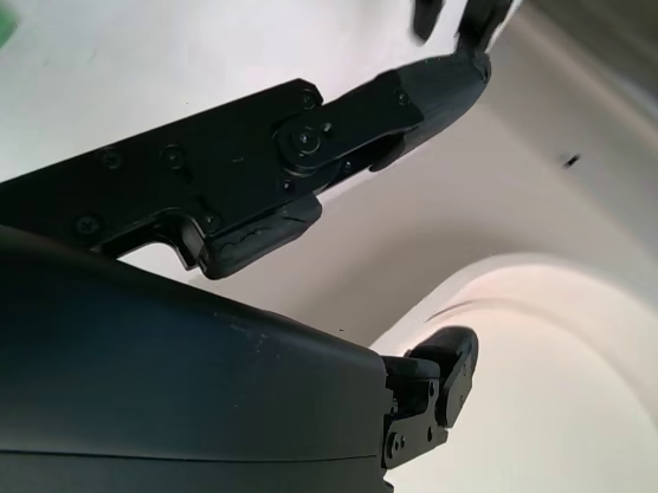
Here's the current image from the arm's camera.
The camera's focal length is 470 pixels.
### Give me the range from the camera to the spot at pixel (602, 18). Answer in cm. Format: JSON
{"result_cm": 227.8}

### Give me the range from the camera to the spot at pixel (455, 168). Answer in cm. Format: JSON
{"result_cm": 140.0}

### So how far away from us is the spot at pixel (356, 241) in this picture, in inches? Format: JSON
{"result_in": 47.6}

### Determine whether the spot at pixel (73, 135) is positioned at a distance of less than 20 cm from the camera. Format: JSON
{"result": false}

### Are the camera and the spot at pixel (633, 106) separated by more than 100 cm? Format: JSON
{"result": true}

